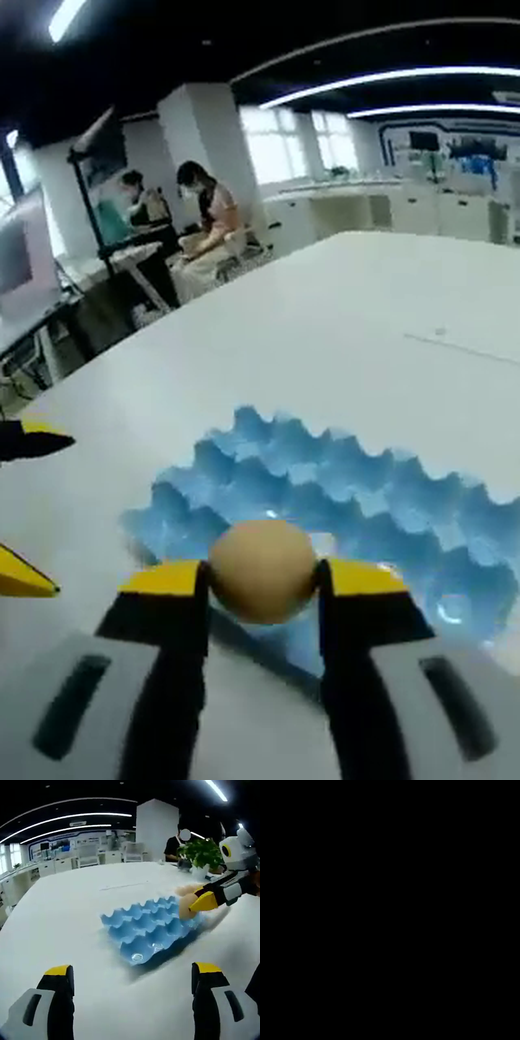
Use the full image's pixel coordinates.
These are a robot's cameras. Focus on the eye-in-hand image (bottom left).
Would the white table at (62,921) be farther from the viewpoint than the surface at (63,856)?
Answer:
No.
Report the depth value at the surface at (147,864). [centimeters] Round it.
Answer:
104 cm.
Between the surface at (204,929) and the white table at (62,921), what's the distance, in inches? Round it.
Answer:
15 in.
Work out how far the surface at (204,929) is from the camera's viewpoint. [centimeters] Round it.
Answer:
26 cm.
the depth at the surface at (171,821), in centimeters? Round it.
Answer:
261 cm.
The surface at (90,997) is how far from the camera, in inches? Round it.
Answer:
5 in.
